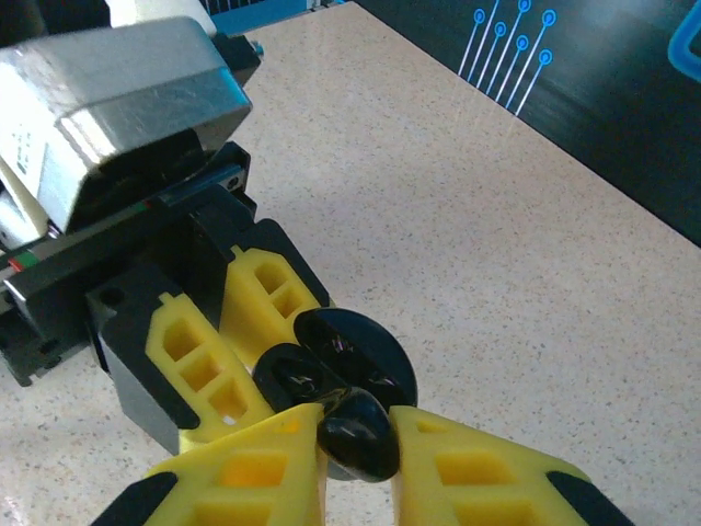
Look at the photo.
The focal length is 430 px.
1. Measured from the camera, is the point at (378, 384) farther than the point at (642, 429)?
No.
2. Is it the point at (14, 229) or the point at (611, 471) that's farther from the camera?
The point at (611, 471), it's more distant.
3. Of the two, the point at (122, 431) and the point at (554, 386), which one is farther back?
The point at (554, 386).
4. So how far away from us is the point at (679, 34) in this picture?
Looks like 16.5 inches.
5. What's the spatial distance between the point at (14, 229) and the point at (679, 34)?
approx 22.0 inches
